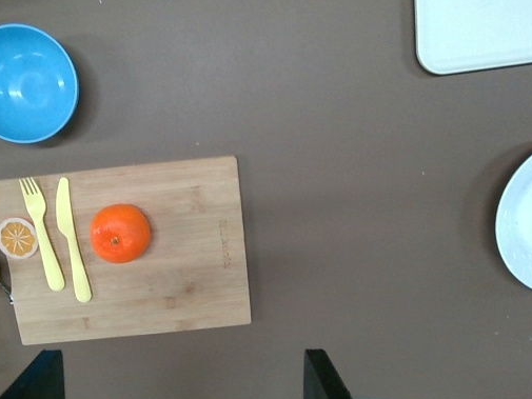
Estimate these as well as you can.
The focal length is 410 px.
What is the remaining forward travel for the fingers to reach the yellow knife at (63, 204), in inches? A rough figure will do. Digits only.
15
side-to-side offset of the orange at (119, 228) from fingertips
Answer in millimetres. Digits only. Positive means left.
101
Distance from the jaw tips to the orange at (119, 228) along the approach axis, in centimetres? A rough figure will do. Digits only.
33
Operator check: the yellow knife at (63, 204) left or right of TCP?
left
